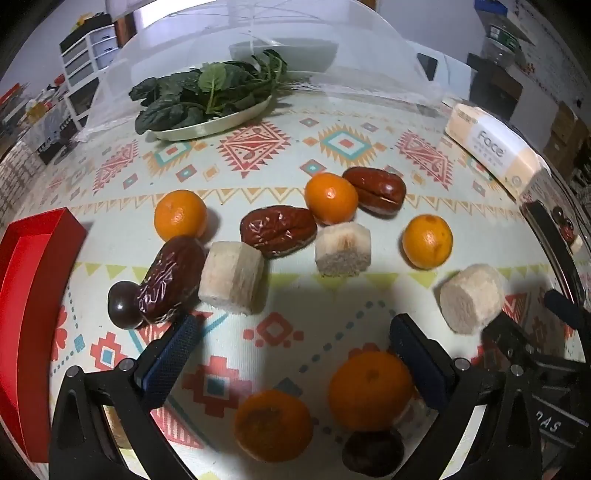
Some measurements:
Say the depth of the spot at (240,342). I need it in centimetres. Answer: about 10.8 cm
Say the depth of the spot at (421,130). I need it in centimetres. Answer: about 23.7 cm
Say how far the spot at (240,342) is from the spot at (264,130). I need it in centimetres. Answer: about 20.7 cm
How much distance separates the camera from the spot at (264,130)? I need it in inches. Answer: about 8.6 in
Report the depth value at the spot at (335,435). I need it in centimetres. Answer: about 8.1 cm
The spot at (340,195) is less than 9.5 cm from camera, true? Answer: no
